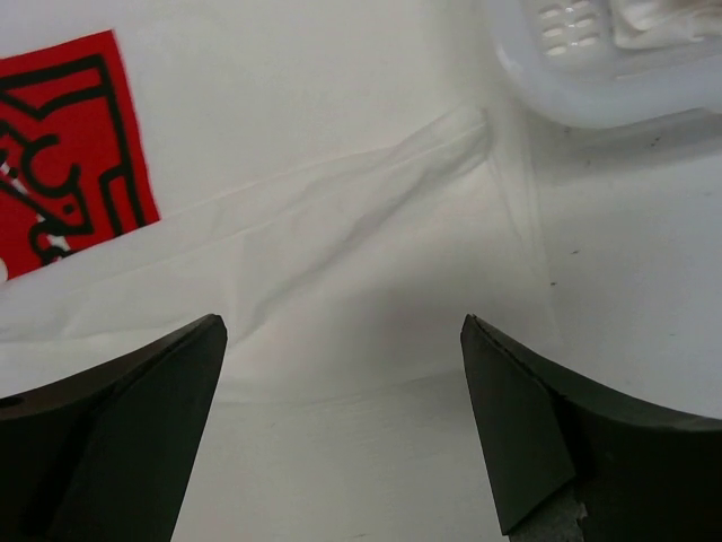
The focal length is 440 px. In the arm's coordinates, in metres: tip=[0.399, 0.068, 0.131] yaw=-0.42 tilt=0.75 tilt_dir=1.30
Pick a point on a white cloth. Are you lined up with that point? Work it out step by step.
White cloth: pixel (645, 23)
Spot straight below the gripper: (379, 276)
Error right in the image ≈ 0.122 m
Error up in the image ≈ 0.122 m
Image right, in the arm's axes = (cos(yaw), sin(yaw)) = (cos(-0.42), sin(-0.42)) = (0.913, -0.408)
Image up, in the arm's axes = (-sin(yaw), cos(yaw)) = (0.408, 0.913)
Move = error right × image right + error up × image up = 0.122 × (0.913, -0.408) + 0.122 × (0.408, 0.913) = (0.161, 0.062) m
Target = tip + move = (0.399, 0.068) + (0.161, 0.062) = (0.560, 0.130) m
Length of the move = √(0.161² + 0.062²) = 0.173 m
Lined up (within 0.02 m)? 0.173 ≥ 0.02, so no
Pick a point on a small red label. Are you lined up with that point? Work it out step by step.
Small red label: pixel (76, 192)
Spot straight below the gripper: (379, 276)
Error right in the image ≈ -0.192 m
Error up in the image ≈ 0.050 m
Image right, in the arm's axes = (cos(yaw), sin(yaw)) = (cos(-0.42), sin(-0.42)) = (0.913, -0.408)
Image up, in the arm's axes = (-sin(yaw), cos(yaw)) = (0.408, 0.913)
Move = error right × image right + error up × image up = -0.192 × (0.913, -0.408) + 0.050 × (0.408, 0.913) = (-0.155, 0.124) m
Target = tip + move = (0.399, 0.068) + (-0.155, 0.124) = (0.244, 0.192) m
Length of the move = √((-0.155)² + 0.124²) = 0.198 m
Lined up (within 0.02 m)? 0.198 ≥ 0.02, so no
